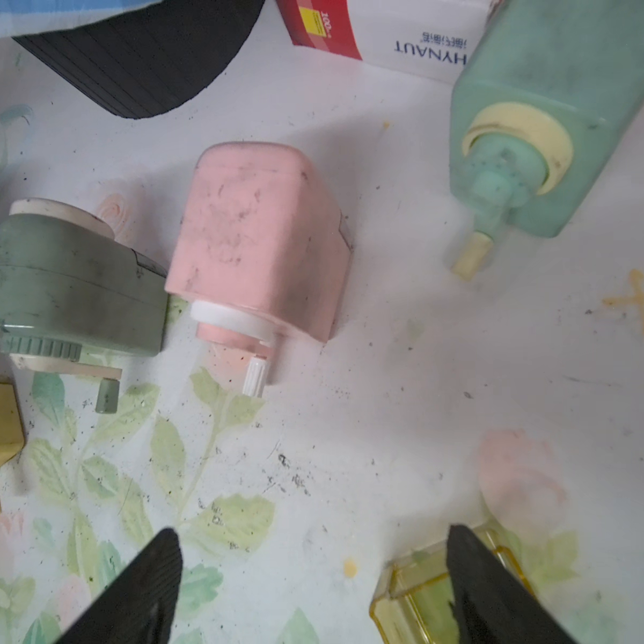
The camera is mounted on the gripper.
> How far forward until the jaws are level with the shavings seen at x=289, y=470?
8.3 centimetres
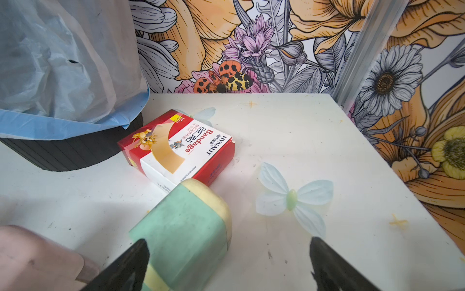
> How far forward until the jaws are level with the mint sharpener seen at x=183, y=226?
1.8 centimetres
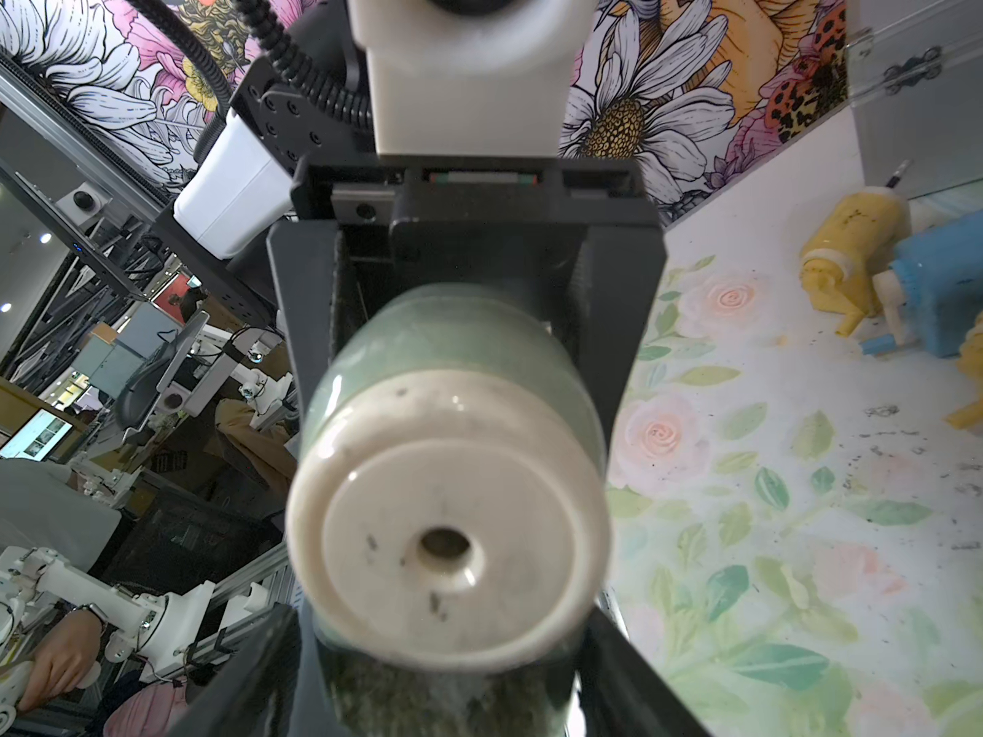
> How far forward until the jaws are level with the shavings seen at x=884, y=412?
21.8 centimetres
